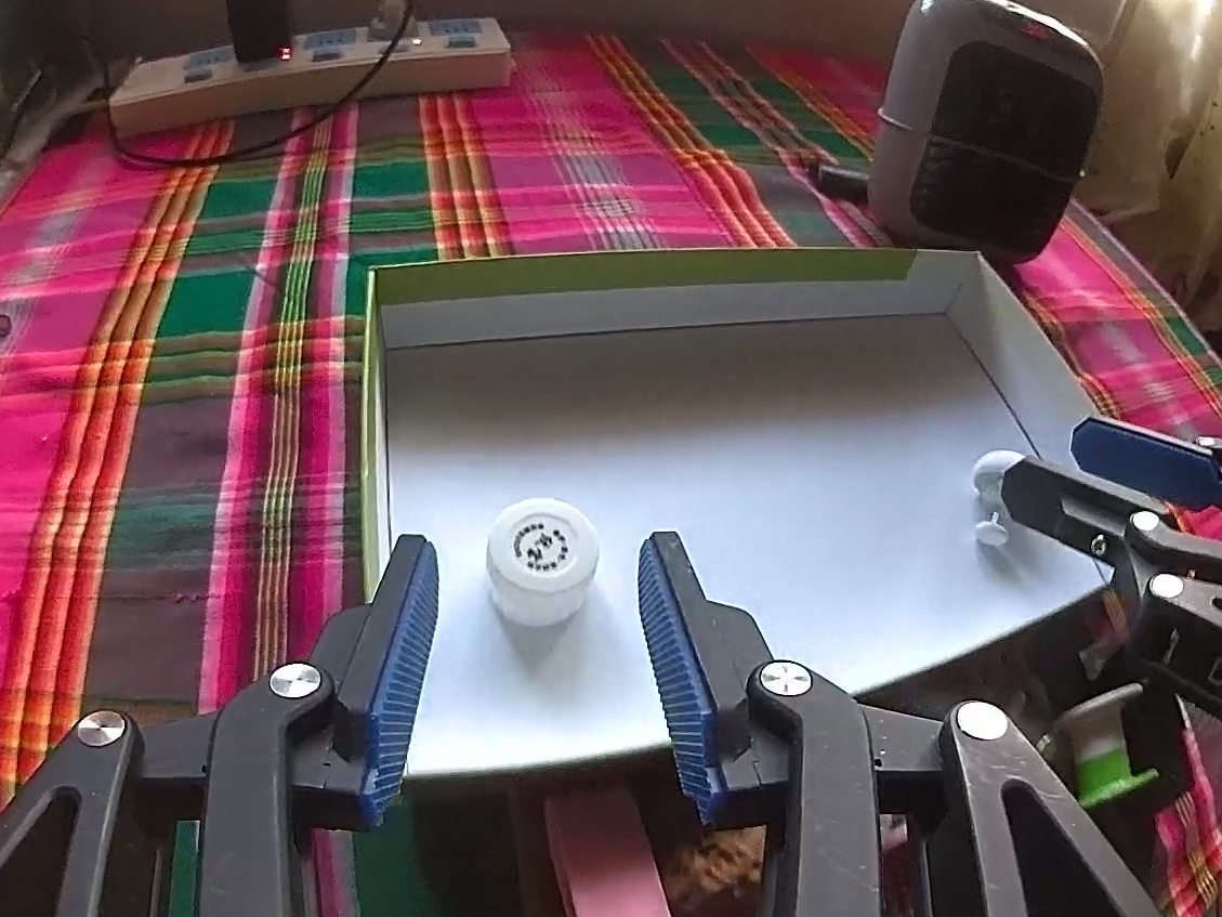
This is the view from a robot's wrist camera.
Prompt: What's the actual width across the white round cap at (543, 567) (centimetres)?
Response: 2.7cm or so.

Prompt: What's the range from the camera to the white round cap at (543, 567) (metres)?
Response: It's about 0.151m away.

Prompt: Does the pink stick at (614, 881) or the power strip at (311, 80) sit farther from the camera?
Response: the power strip

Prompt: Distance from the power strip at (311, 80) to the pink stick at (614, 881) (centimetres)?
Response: It's about 39.9cm.

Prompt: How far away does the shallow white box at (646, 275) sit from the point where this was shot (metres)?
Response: Somewhere near 0.216m.

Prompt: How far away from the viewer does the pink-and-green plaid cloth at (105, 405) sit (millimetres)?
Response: About 199mm from the camera.

